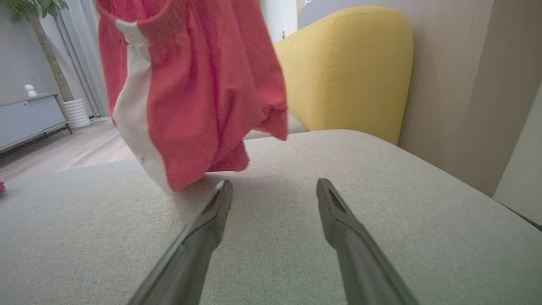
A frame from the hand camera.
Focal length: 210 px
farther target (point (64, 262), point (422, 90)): Point (422, 90)
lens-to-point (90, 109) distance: 3.301 meters
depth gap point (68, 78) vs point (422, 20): 2.186 meters
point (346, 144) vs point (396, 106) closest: Point (346, 144)
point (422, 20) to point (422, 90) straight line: 0.202 meters
